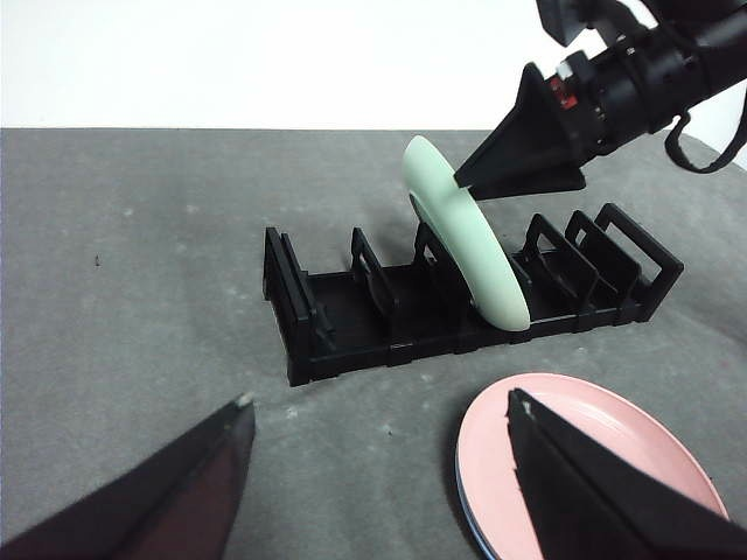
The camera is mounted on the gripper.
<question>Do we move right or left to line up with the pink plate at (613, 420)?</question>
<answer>Looks like right.</answer>
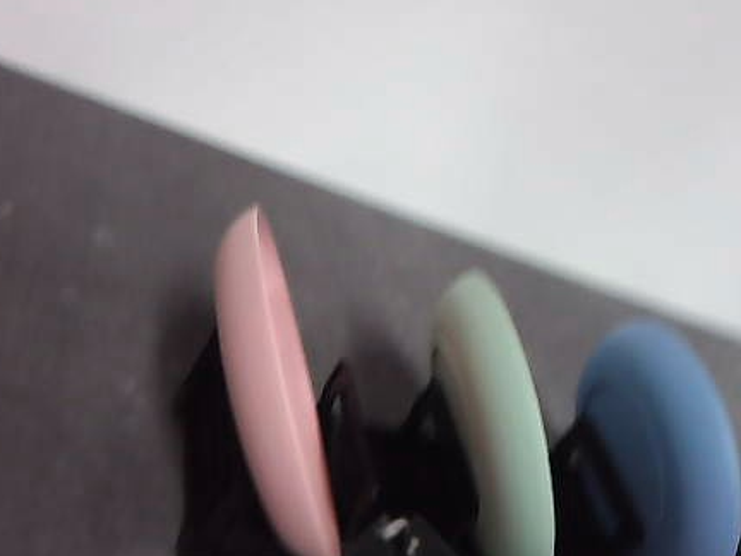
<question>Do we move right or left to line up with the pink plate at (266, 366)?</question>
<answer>Looks like left.</answer>
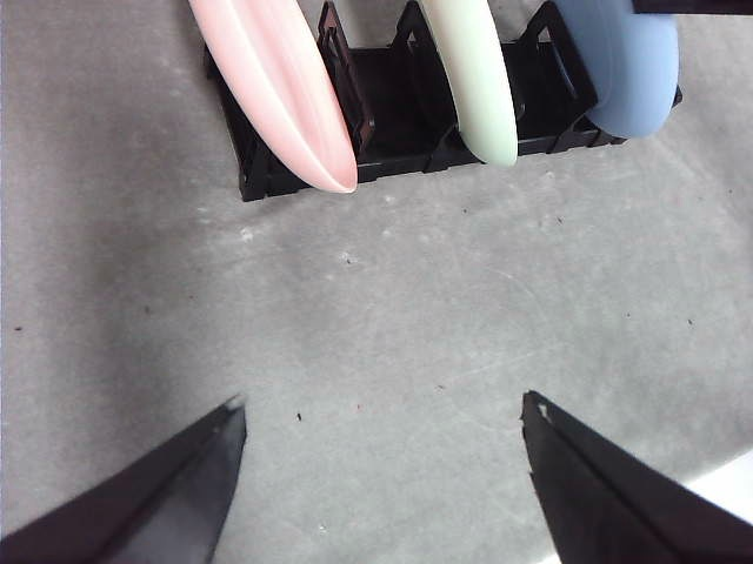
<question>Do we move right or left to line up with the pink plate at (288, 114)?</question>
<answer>Looks like left.</answer>
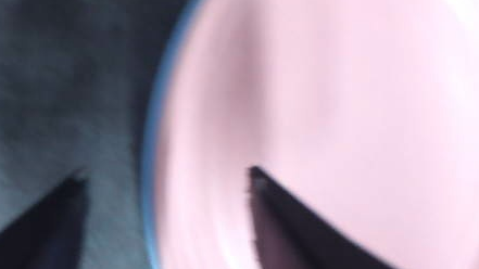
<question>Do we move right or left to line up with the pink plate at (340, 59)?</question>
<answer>Looks like right.</answer>
